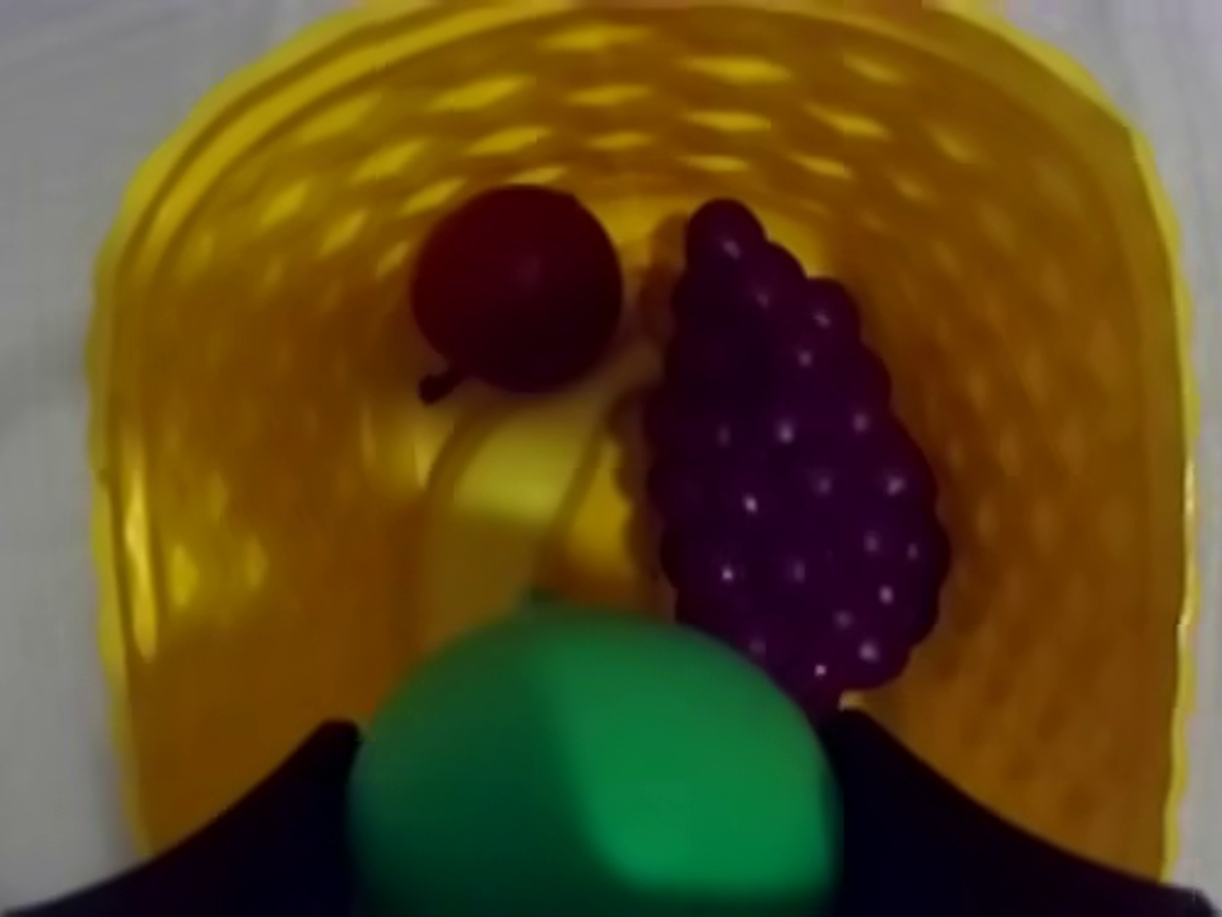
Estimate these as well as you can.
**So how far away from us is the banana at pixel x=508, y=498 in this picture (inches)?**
9.4 in

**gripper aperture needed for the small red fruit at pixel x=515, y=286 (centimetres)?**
5.1 cm

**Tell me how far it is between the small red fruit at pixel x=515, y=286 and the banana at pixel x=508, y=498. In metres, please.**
0.055 m

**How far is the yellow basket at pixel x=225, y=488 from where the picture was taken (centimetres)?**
19.6 cm

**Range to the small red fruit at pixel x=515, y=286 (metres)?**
0.218 m

